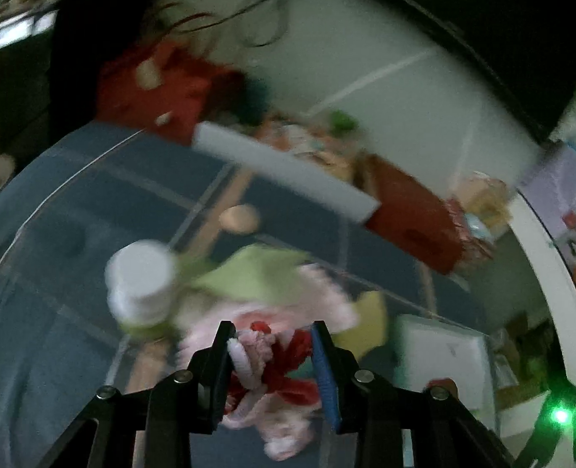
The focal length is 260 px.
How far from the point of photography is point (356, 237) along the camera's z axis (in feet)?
1.610

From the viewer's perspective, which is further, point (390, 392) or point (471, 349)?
point (471, 349)

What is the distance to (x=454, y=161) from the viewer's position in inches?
28.97

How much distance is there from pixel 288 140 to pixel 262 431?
56.7cm

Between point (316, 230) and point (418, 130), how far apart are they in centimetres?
55.3

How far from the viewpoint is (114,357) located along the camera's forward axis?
0.191 m

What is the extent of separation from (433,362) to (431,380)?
0.120ft

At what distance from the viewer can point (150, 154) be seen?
1.304 feet

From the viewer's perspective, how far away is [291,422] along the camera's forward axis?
0.204 metres

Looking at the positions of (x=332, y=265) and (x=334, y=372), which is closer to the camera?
(x=334, y=372)

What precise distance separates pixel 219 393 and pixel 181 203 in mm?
326

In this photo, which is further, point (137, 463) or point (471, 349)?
point (471, 349)

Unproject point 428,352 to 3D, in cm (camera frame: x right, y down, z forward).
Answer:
(25.1, 19.6, 36.8)

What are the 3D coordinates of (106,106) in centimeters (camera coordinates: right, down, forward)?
(-41.1, -31.7, 44.2)

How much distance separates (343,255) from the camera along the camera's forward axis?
0.433 metres

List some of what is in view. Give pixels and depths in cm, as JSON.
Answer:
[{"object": "white-capped bottle", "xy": [143, 287], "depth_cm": 16.4}]

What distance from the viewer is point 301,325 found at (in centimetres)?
17.5

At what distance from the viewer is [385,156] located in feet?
2.562
